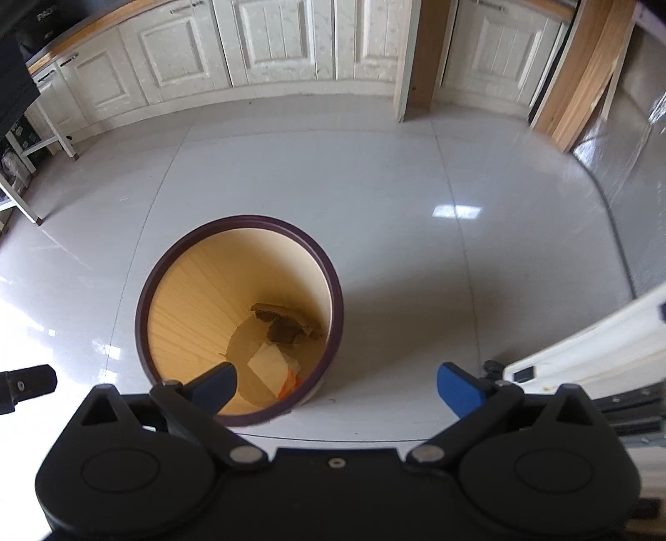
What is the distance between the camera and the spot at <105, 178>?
About 30.5 in.
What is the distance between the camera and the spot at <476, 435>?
About 2.5 in.
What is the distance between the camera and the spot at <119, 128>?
About 35.5 in.
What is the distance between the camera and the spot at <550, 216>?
About 26.6 in.
